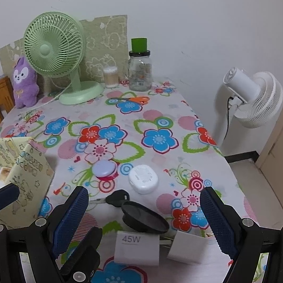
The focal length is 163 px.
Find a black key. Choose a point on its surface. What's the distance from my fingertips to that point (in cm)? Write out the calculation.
Where the fingertips would meet: at (145, 190), depth ~ 12.9 cm
Black key: at (116, 199), depth ~ 24.9 cm
Ahead = object depth - fingertip depth = 24.9 - 12.9 = 12.0 cm
Right of the fingertips ~ -4.5 cm
Down from the fingertips ~ 5.1 cm
Straight-line distance = sqrt(ahead**2 + right**2 + down**2) = sqrt(12.0**2 + (-4.5)**2 + 5.1**2) = 13.8 cm
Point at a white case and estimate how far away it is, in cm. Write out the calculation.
Location: (144, 178)
Edges: (134, 166), (152, 192)
Apparent size = sqrt((152 - 134)**2 + (192 - 166)**2) = 32 px
True size ~ 5.3 cm
Depth = focal length * true size / apparent size = 163 * 5.3 / 32 = 27.0 cm
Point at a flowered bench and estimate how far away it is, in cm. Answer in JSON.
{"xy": [161, 123], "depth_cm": 40.9}
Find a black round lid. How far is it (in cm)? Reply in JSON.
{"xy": [145, 217], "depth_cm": 20.7}
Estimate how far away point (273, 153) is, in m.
0.970
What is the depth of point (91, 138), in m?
0.370
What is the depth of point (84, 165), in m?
0.308
